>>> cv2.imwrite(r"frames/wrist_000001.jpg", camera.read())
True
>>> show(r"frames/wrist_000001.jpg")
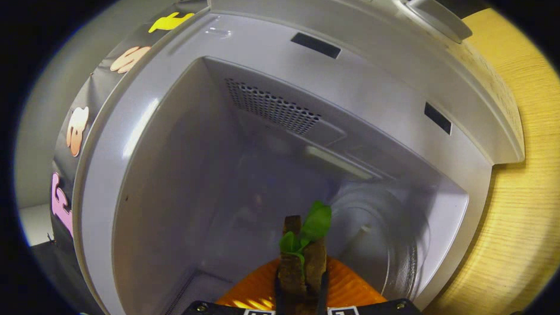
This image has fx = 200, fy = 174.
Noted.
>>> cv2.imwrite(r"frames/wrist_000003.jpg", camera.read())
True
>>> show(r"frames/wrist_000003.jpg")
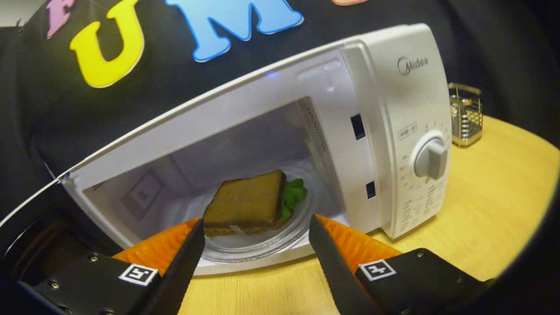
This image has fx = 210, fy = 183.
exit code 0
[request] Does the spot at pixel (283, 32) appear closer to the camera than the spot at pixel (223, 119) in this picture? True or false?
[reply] false
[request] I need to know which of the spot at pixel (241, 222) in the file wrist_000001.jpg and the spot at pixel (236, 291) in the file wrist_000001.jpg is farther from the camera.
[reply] the spot at pixel (241, 222) in the file wrist_000001.jpg
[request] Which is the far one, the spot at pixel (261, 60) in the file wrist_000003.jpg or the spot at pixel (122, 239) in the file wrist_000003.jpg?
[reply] the spot at pixel (261, 60) in the file wrist_000003.jpg
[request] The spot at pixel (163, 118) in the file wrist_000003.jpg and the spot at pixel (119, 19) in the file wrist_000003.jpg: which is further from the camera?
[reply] the spot at pixel (119, 19) in the file wrist_000003.jpg
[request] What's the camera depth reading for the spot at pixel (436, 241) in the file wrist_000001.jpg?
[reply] 8.5 cm
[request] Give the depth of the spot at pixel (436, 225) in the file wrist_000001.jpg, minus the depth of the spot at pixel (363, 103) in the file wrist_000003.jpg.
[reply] -5.5 cm
